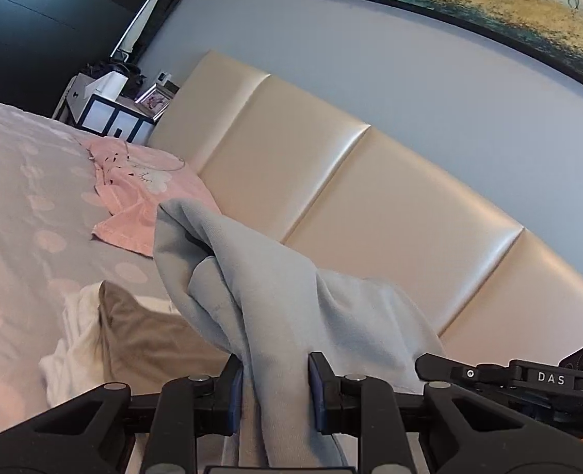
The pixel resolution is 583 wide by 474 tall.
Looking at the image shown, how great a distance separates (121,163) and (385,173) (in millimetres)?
718

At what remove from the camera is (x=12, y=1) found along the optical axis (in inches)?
53.63

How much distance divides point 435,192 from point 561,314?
37.8cm

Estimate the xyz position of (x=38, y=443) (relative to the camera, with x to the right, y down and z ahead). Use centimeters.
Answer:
(-5.2, 4.1, 5.8)

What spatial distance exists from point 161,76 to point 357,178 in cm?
144.1

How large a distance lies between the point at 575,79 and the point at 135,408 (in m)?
1.028

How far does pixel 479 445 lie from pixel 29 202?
85.3cm

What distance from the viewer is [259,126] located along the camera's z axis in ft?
3.917

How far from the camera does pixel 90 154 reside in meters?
1.122

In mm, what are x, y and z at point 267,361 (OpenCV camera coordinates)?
(-8, 42, 126)

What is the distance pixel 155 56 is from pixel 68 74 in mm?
536

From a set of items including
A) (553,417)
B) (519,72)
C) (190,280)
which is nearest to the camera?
(190,280)

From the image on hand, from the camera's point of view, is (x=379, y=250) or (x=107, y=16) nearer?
(x=379, y=250)

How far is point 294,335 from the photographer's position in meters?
0.140

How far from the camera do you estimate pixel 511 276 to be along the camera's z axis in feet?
2.196

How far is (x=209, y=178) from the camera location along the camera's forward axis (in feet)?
4.149

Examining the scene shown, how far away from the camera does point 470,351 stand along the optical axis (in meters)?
0.684

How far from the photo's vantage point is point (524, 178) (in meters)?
0.748

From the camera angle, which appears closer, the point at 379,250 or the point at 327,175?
the point at 379,250

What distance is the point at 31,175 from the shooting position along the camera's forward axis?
0.764m

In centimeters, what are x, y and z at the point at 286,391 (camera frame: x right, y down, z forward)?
(-0.2, 5.1, 11.9)

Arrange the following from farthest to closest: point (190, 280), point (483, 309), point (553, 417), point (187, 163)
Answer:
point (187, 163) → point (483, 309) → point (553, 417) → point (190, 280)

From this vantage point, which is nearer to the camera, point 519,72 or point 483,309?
point 483,309
